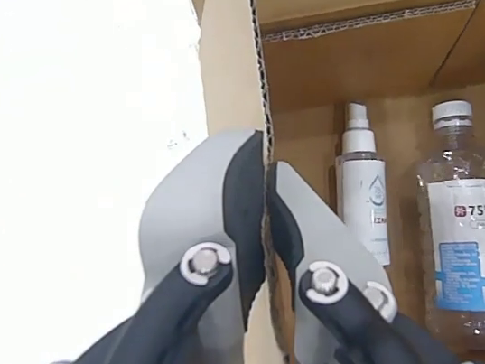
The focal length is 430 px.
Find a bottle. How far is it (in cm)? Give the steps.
Location: (464, 215)
Endpoints: (452, 101), (476, 348)
Size in the image = √((476 - 452)² + (348 - 101)²) = 248 px
Actual size ≈ 17.1 cm
Depth = focal length × actual size / size in the image = 430 × 17.1 / 248 = 29.6 cm
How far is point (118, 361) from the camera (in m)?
0.073
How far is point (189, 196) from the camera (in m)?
0.105
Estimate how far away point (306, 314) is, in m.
0.087
